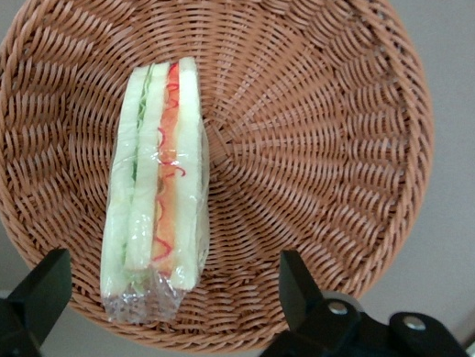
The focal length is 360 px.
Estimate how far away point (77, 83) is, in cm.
26.8
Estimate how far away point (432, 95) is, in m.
0.27
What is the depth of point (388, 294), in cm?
30.6
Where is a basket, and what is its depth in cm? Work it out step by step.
Location: (316, 99)
Edges: (9, 235), (402, 26)
Size in the image = √((402 − 9)² + (235 − 26)²) = 445 px
Physical size ≈ 29.0 cm
Distance = focal length × physical size ÷ size in the image = 360 × 29.0 ÷ 445 = 23.5 cm
